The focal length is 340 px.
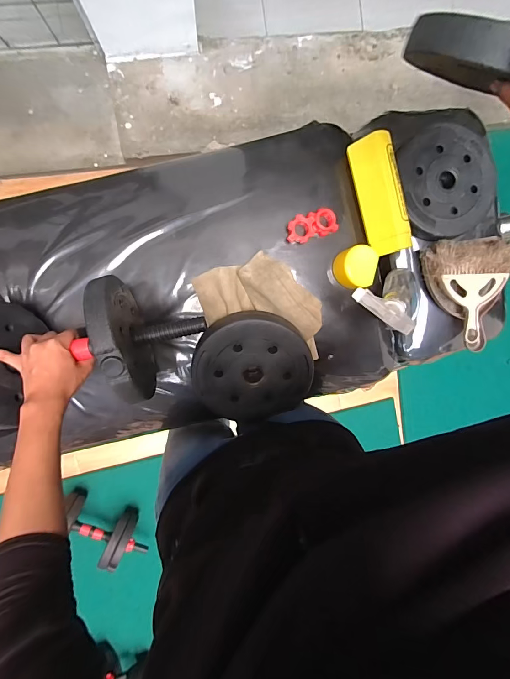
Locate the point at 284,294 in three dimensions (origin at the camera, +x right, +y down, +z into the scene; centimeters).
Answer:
(4.4, -6.9, 52.0)

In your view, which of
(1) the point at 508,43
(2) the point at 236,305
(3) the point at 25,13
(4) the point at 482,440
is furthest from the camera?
(3) the point at 25,13

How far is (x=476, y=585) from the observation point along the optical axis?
0.525ft

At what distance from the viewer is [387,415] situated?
131.4 cm

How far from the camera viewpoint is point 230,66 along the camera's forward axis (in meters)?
1.06

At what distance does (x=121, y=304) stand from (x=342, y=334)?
34.5 cm

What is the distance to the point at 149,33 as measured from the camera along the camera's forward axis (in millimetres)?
959

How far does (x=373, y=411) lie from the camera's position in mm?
1317

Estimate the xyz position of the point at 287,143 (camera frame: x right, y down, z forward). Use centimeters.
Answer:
(5.2, -31.3, 54.7)

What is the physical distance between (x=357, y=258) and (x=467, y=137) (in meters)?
0.30

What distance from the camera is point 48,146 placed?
1067mm

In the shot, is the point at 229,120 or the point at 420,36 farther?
the point at 229,120

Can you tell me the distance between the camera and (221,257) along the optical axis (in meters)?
0.56

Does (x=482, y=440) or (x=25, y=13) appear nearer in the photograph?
(x=482, y=440)

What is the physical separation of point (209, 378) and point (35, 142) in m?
1.04

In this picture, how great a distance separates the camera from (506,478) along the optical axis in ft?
0.61

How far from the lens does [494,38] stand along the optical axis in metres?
0.30

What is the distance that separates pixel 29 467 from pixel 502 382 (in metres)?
1.53

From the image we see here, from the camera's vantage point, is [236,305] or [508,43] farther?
[236,305]

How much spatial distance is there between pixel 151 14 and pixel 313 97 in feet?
1.65

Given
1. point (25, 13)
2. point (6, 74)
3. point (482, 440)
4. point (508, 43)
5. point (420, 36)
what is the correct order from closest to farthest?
1. point (482, 440)
2. point (508, 43)
3. point (420, 36)
4. point (6, 74)
5. point (25, 13)

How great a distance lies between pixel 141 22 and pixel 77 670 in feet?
4.24

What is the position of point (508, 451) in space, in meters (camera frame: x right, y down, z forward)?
(0.151, 0.067, 0.205)
